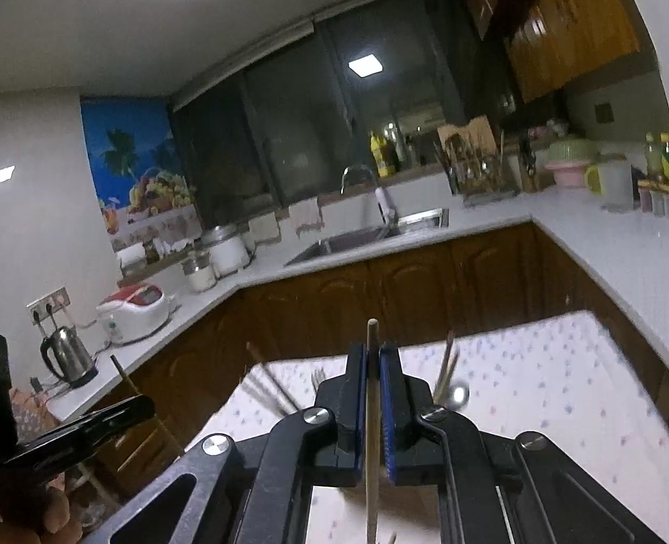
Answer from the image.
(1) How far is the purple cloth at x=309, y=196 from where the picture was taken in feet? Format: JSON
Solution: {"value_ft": null}
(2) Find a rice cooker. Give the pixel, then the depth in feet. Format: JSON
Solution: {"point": [133, 308], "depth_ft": 3.7}
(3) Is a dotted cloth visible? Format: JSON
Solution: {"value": true}
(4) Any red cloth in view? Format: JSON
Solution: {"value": false}
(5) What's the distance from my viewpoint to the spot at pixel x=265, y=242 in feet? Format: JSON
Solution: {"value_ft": 7.0}
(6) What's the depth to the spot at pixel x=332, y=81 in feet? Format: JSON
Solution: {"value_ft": 6.0}
